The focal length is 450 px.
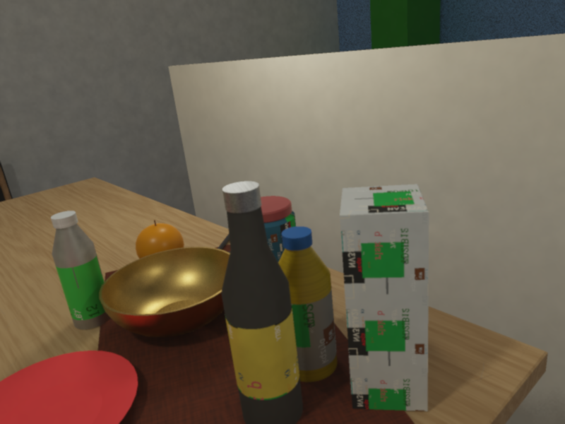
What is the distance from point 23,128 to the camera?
8.069 ft

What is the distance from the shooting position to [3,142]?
7.886 feet

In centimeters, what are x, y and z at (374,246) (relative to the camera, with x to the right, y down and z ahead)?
(7.6, 2.8, 37.2)

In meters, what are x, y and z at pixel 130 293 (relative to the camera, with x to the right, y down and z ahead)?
(-0.215, 0.115, 0.640)

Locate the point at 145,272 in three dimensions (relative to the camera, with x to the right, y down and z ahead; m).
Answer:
(-0.202, 0.089, 0.668)

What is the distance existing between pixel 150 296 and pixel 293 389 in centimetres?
31.6

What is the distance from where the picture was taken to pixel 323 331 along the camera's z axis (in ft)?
1.51

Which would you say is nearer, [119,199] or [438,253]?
[438,253]

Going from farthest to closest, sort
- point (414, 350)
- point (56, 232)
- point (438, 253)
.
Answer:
point (438, 253), point (56, 232), point (414, 350)

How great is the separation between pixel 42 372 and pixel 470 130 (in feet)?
2.52

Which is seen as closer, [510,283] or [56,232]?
[56,232]

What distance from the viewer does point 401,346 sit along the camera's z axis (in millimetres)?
402

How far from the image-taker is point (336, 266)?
1.22m

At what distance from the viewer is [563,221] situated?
75.3 centimetres

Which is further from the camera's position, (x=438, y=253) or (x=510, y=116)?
(x=438, y=253)

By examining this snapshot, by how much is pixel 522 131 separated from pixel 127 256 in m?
0.73

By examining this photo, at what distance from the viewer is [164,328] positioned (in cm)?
53.0

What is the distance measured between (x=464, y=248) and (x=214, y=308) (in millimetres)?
578

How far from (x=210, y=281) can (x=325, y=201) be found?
0.57 meters

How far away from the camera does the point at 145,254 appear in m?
0.73

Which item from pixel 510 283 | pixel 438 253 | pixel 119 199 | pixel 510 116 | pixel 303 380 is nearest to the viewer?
pixel 303 380

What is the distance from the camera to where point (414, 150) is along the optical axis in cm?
92.6

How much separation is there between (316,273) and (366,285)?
7.1 centimetres
